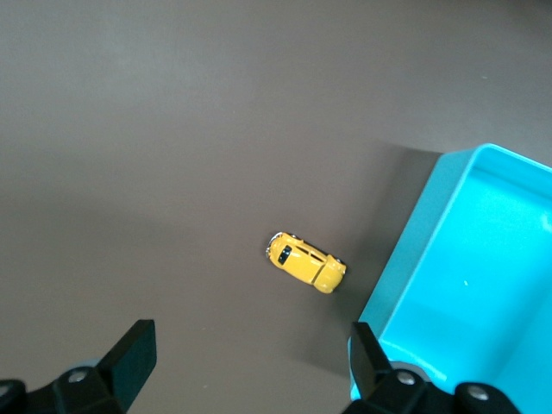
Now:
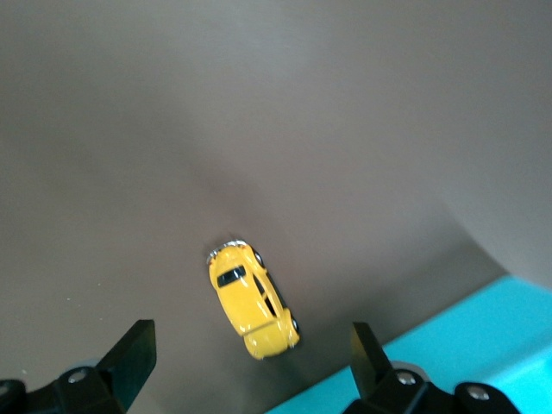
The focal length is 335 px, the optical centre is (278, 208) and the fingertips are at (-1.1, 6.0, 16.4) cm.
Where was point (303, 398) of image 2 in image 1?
[371, 301]
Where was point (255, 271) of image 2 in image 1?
[296, 244]
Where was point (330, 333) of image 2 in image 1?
[362, 252]
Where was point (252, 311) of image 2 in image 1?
[309, 267]
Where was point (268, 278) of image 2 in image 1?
[306, 244]
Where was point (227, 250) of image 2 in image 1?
[273, 243]
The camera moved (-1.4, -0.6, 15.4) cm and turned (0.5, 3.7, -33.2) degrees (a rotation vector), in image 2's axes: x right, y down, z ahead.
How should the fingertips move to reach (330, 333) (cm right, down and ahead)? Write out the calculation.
Same point in image 1: (362, 252)
Lens distortion: small
With the camera's turn undone = (362, 252) rotated by (-0.5, -3.7, 33.2) degrees = (303, 287)
Parallax in y = 287 - 333 = -46 px
Pixels from centre = 287 - 208 = 79 px
Depth = (focal length * move down - pixels from centre * move ahead) / parallax = (335 * (-0.6) - 79 * 15.4) / (-46) = (-201 - 1216.6) / (-46) = -1417.6 / (-46) = 30.8 cm
Right of the camera = (x - centre x) * depth / focal length = (330 - 278) * 30.8 / 335 = 4.8 cm
Down from the camera = (y - centre y) * depth / focal length = (333 - 208) * 30.8 / 335 = 11.5 cm
Offset = (right, down, depth) - fingertips = (4.8, 11.5, 30.8) - (-1.1, 6.0, 16.4) = (5.9, 5.5, 14.4) cm
Would the fingertips close on that exact spot? no
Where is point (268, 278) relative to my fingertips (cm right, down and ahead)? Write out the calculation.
Same point in image 1: (306, 244)
Lens distortion: small
With the camera's turn undone = (306, 244) rotated by (-0.5, -3.7, 33.2) degrees = (260, 250)
Parallax in y = 250 - 278 = -28 px
Pixels from centre = 250 - 208 = 42 px
Depth = (focal length * move down - pixels from centre * move ahead) / parallax = (335 * (-0.6) - 42 * 15.4) / (-28) = (-201 - 646.8) / (-28) = -847.8 / (-28) = 30.3 cm
Right of the camera = (x - centre x) * depth / focal length = (268 - 278) * 30.3 / 335 = -0.9 cm
Down from the camera = (y - centre y) * depth / focal length = (278 - 208) * 30.3 / 335 = 6.3 cm
Offset = (right, down, depth) - fingertips = (-0.9, 6.3, 30.3) - (-1.1, 6.0, 16.4) = (0.2, 0.3, 13.9) cm
Would the fingertips close on that exact spot? no
